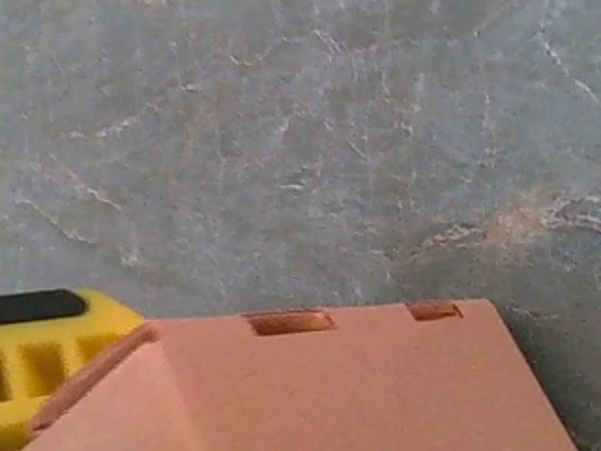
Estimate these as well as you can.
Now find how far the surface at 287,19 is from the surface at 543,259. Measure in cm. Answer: Approx. 10.8 cm
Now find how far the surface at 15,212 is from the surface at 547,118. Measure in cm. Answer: Approx. 26.0 cm
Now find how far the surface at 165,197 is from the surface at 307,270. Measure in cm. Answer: Approx. 7.3 cm
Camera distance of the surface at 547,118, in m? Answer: Approx. 0.174 m
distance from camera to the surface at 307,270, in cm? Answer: Approx. 22.4 cm
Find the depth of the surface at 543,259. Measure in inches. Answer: Approx. 6.9 in
